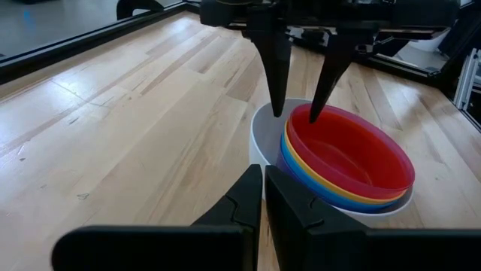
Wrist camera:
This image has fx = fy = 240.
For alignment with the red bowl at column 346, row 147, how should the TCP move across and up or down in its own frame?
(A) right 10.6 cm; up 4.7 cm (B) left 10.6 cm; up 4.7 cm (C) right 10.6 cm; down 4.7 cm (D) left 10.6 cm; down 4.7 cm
(C)

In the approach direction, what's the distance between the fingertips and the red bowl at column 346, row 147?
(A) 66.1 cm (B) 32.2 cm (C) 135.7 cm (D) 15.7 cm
(D)

